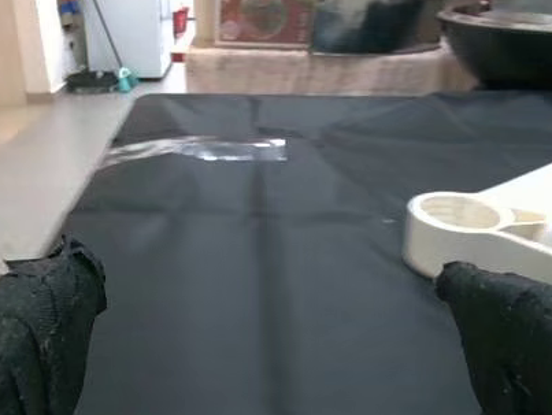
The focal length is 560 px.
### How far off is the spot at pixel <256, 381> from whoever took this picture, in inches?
Close to 9.1 inches.

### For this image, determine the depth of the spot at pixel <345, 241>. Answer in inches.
About 13.5 inches.

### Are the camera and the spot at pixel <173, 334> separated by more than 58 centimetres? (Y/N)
N.

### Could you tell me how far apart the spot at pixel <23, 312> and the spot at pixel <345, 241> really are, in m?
I'd say 0.282 metres.

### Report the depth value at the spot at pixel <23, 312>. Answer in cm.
Maybe 7.3 centimetres.

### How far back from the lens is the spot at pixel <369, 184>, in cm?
It's about 43.2 centimetres away.

